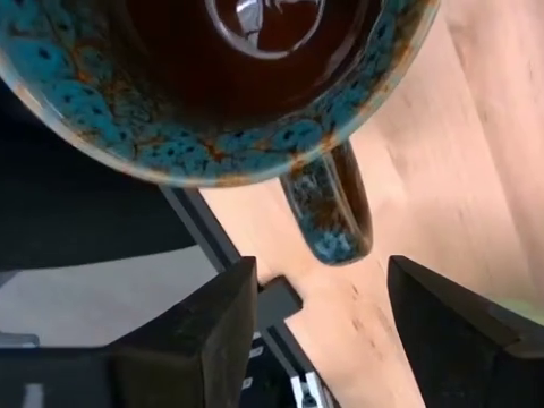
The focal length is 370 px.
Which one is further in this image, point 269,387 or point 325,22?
point 269,387

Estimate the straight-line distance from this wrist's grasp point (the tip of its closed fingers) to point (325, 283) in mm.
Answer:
116

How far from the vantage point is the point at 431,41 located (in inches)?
6.39

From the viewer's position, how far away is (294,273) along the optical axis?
0.221m

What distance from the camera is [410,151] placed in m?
0.182

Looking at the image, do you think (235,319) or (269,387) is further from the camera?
(269,387)

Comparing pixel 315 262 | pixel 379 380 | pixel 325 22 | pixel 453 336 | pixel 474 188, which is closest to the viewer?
pixel 453 336

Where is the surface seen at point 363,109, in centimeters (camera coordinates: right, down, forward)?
(1.9, -1.9, 7.5)

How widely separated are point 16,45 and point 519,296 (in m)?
0.247

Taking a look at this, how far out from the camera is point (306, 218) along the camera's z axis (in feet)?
0.309

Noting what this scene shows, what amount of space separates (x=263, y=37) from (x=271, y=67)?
14mm

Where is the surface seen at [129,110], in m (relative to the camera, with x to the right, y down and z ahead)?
(-0.037, -0.024, 0.097)

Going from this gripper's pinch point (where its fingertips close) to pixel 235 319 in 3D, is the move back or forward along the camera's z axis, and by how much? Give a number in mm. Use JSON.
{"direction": "back", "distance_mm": 29}

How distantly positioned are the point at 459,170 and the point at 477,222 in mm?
32

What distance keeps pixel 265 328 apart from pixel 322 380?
6.0 centimetres

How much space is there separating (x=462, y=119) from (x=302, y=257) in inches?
4.41

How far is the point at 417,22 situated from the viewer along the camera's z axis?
0.071m

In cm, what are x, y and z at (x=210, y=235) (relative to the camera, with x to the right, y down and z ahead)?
(-3.6, 1.8, 21.8)

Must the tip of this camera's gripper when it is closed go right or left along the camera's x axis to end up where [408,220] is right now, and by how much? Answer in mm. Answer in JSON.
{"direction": "right", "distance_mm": 58}

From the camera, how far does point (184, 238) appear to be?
0.756ft

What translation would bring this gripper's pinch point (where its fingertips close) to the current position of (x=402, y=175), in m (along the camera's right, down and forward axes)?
(0.051, -0.035, 0.079)

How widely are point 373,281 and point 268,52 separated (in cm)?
13.8

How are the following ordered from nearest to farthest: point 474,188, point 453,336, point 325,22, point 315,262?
point 453,336 < point 325,22 < point 474,188 < point 315,262

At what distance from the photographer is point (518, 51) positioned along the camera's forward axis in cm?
15.8

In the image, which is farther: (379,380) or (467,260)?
(379,380)

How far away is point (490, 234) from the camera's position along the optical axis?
19.2cm

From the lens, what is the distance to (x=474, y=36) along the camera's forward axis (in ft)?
0.521
